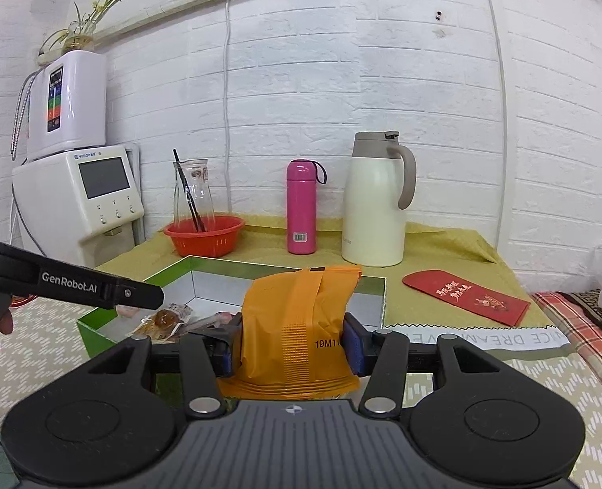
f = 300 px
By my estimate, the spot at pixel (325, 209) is sixty-nine centimetres from the camera.
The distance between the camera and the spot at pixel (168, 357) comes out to eight centimetres.
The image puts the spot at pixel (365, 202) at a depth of fifty-five centimetres.
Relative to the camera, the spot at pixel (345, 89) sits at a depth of sixty centimetres.
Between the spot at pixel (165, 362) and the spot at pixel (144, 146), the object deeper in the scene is the spot at pixel (144, 146).
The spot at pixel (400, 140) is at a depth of sixty-one centimetres.
